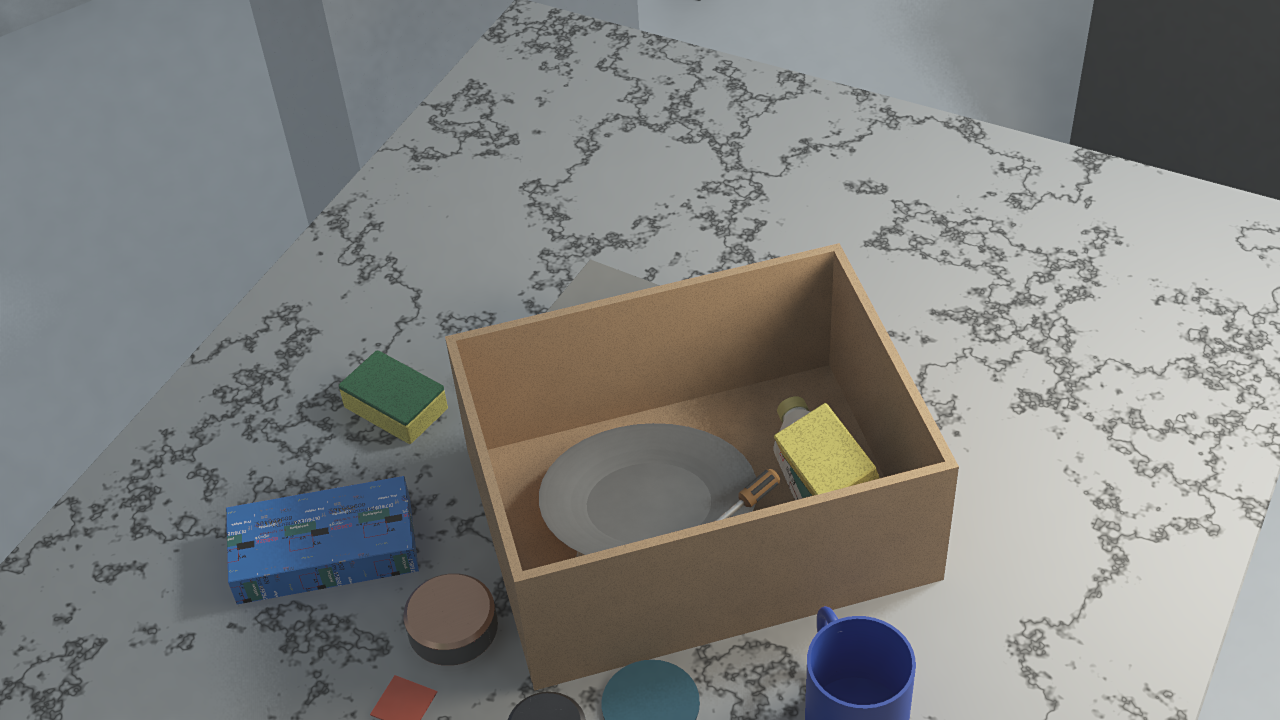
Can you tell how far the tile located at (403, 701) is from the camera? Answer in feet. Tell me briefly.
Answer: Its depth is about 5.1 feet.
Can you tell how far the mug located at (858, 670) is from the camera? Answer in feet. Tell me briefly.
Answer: Its depth is about 5.0 feet.
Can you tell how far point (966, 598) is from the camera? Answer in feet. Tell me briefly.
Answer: Its depth is about 5.3 feet.
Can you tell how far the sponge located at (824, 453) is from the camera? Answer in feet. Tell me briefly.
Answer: Its depth is about 5.2 feet.
